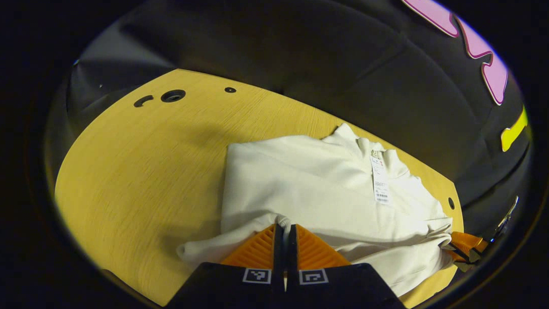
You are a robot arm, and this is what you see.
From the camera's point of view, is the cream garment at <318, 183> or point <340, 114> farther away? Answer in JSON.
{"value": "point <340, 114>"}
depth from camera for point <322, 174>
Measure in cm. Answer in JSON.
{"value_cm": 20.9}
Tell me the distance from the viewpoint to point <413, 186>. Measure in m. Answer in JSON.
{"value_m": 0.240}
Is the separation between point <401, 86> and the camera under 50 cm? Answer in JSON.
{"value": true}
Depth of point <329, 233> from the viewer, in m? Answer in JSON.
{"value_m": 0.154}
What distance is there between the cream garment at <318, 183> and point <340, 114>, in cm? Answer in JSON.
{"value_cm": 22.7}
